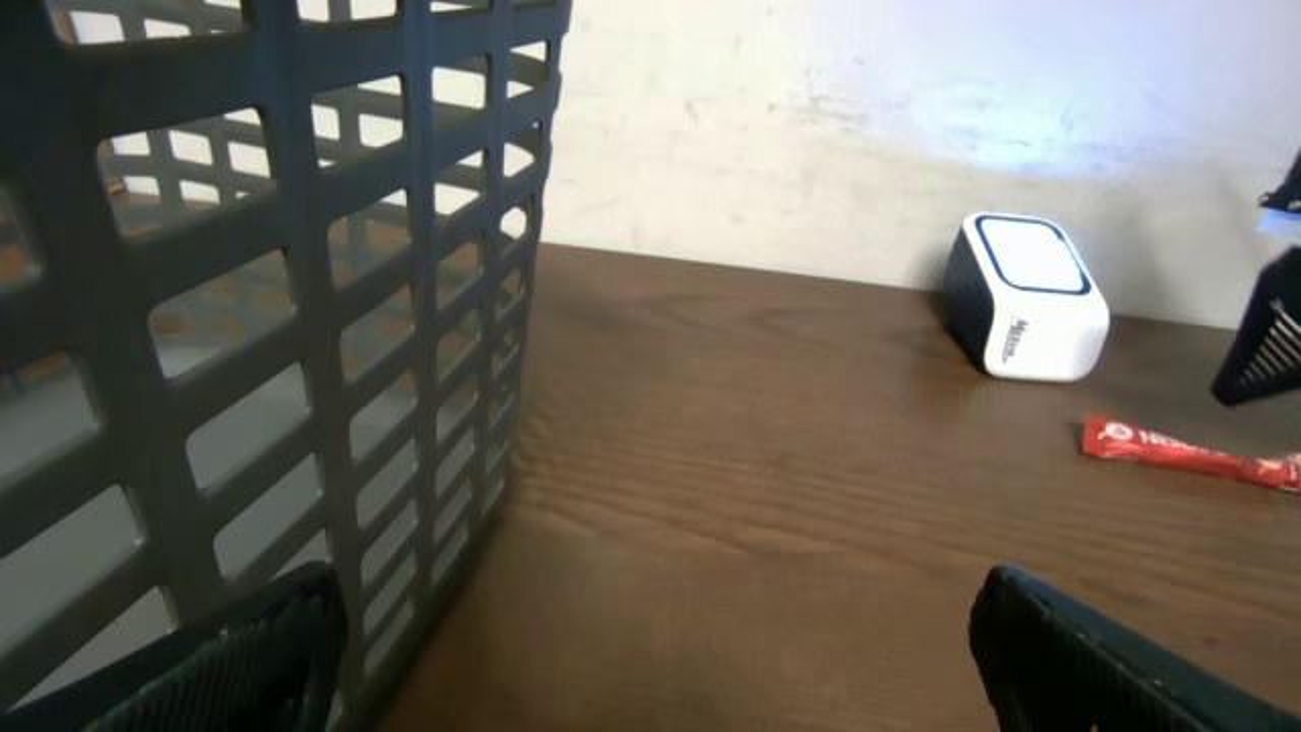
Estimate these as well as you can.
Prompt: How wide do my fingers need to spread to hold the white barcode scanner at <1023, 297>, in centimetres?
Response: 11.6

Prompt: What's the depth to the white barcode scanner at <1023, 297>, in centimetres?
Response: 45.4

